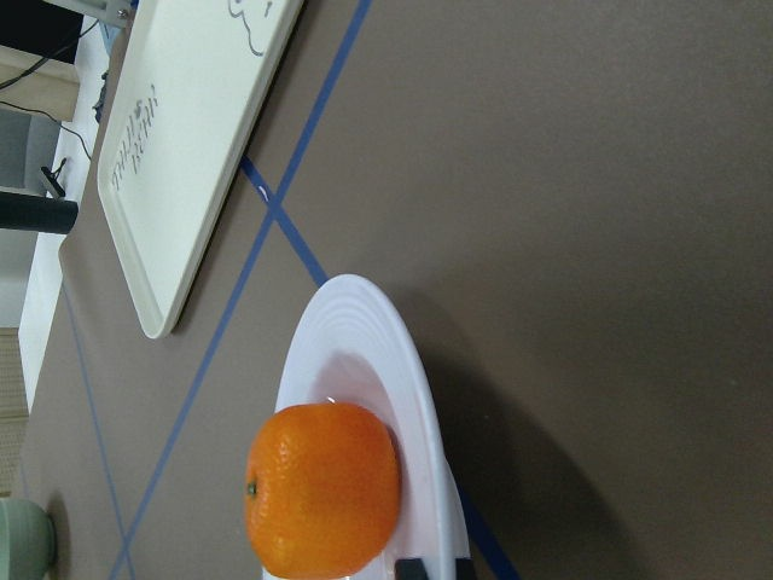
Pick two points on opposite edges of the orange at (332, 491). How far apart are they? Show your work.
Physical size ≈ 5.3 cm
Edge pixels: (245, 491), (399, 491)
Apparent size = 399 - 245 = 154 px
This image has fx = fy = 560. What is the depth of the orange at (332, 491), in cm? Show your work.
Distance = focal length * physical size / apparent size = 560 * 5.3 / 154 = 19.3 cm
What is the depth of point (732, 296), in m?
0.161
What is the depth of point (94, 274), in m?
0.652
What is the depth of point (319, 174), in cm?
31.8
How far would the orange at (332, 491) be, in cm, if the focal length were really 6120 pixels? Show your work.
Distance = focal length * physical size / apparent size = 6120 * 5.3 / 154 = 210.6 cm
